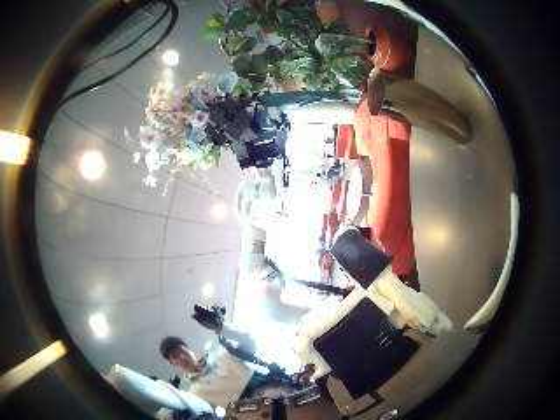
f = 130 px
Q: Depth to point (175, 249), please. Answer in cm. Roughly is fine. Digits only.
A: 162
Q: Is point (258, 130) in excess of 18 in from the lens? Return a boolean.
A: False
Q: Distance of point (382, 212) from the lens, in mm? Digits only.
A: 789
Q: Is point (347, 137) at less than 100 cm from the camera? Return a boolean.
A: False
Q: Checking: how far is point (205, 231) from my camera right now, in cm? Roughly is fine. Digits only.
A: 220
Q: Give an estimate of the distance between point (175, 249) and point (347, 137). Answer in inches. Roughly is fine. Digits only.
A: 160
